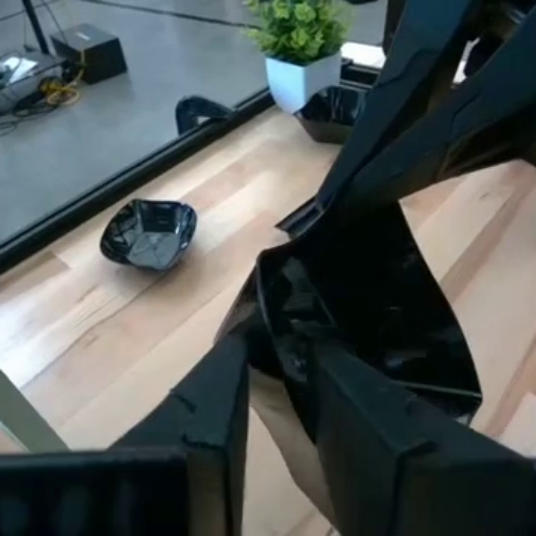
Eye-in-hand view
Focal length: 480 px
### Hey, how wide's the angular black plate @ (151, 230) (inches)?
Maybe 3in.

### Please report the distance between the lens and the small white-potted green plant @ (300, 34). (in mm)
Roughly 511mm.

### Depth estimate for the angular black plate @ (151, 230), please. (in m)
0.45m.

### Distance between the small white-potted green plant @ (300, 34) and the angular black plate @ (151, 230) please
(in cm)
My estimate is 27cm.

